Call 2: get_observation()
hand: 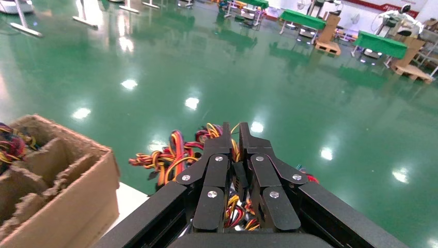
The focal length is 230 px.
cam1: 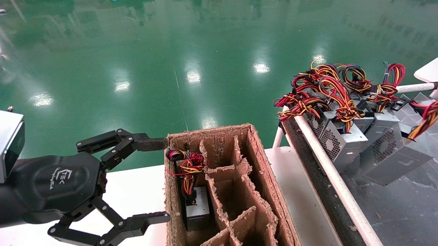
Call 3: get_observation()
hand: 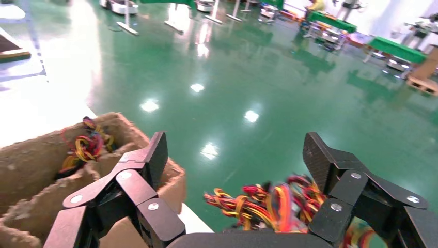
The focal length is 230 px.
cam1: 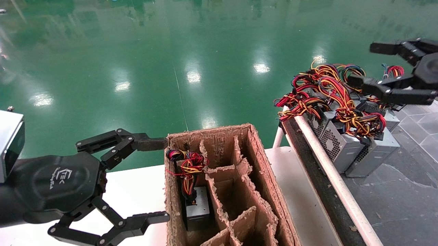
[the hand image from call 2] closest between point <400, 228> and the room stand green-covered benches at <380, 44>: Point <400, 228>.
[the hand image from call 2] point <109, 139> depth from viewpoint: 1.93 m.
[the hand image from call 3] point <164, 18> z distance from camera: 4.41 m.
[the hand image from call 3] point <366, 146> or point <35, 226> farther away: Point <366, 146>.
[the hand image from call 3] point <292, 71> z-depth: 3.88 m.
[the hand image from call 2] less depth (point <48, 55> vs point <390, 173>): Point <390, 173>.
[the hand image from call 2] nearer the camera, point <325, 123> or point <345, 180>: Point <345, 180>.
